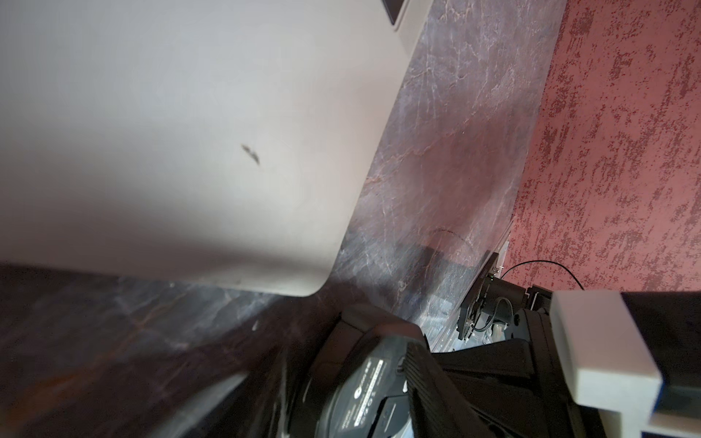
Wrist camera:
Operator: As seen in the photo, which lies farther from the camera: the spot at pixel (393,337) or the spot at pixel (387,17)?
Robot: The spot at pixel (393,337), I'd say.
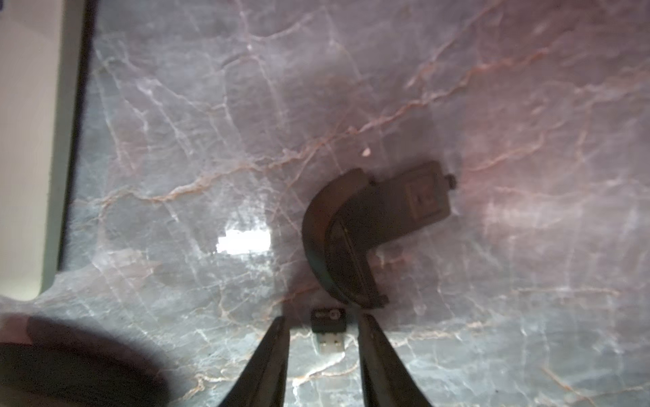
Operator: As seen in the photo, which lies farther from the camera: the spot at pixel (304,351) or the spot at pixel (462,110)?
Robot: The spot at pixel (304,351), I'd say.
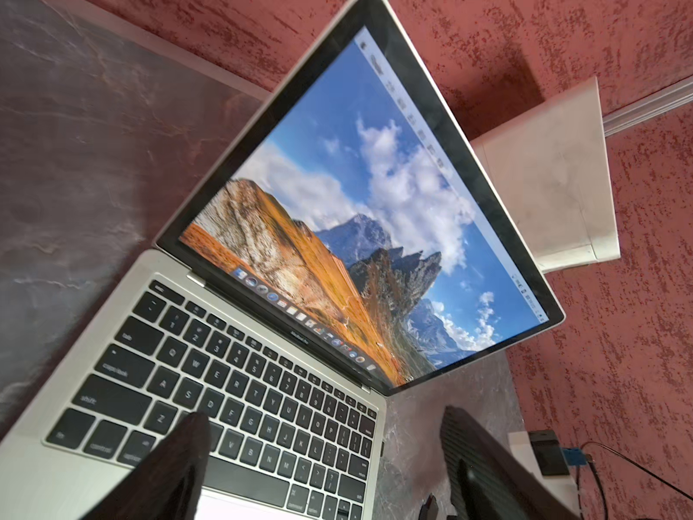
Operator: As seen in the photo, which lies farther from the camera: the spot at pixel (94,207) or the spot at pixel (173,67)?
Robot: The spot at pixel (173,67), I'd say.
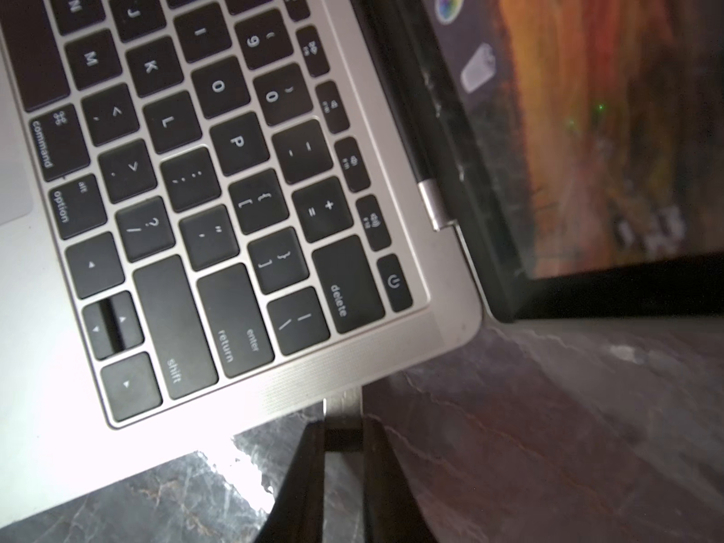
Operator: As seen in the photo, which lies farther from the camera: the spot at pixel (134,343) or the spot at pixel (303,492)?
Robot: The spot at pixel (134,343), I'd say.
